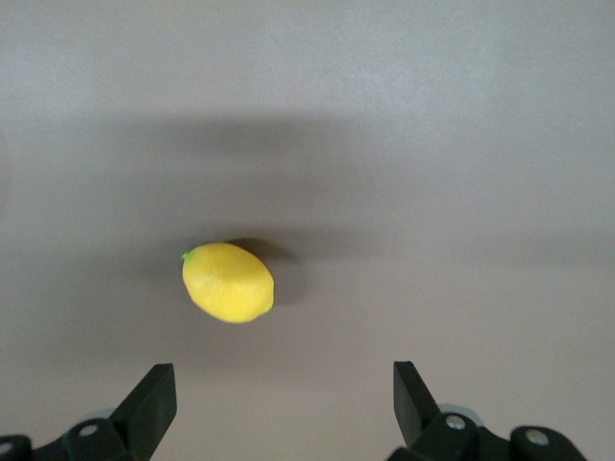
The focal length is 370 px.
Query: To pick up the lemon, how wide is it across?
Result: about 76mm
Query: Tell me how far into the scene the lemon sits, measured from the camera.
Result: about 312mm
